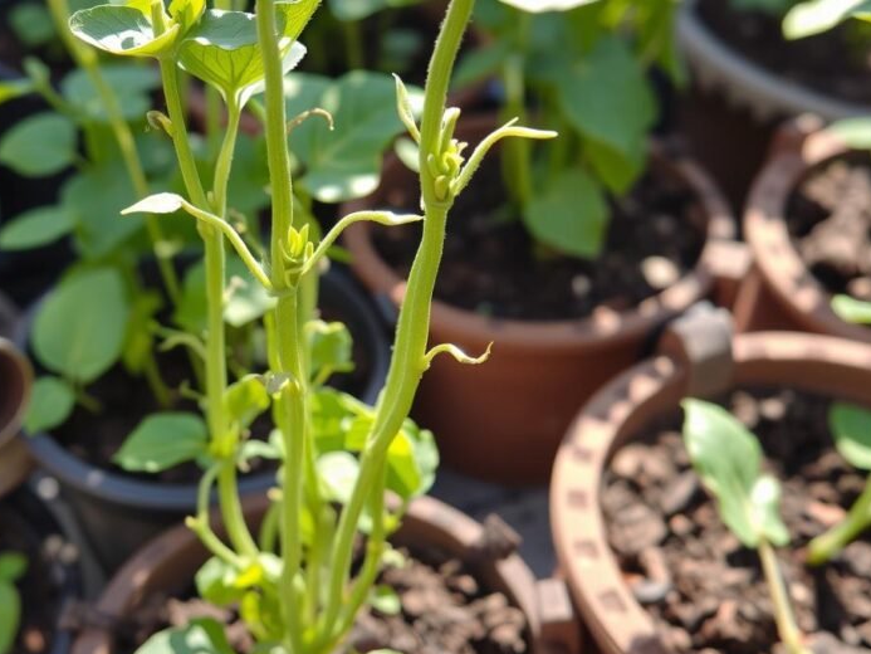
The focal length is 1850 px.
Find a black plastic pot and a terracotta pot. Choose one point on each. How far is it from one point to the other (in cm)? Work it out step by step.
Black plastic pot: pixel (170, 503), depth ≈ 99.5 cm
Terracotta pot: pixel (533, 355), depth ≈ 108.8 cm
Offset in the image plane ≈ 21.9 cm
Depth offset = 108.8 − 99.5 = 9.3 cm
Total distance = √(offset in the image plane² + depth offset²) = √(21.9² + 9.3²) = 23.8 cm
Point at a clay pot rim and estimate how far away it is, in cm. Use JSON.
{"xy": [558, 328], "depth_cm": 108.3}
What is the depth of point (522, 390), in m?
1.113
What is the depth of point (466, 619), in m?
0.950
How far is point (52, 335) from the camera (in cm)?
101.5
